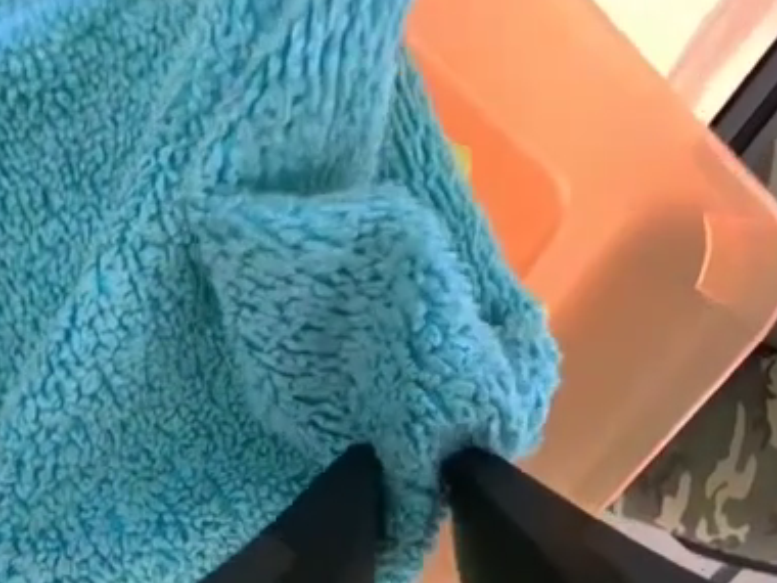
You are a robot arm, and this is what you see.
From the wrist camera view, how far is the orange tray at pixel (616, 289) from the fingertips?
About 10.8 cm.
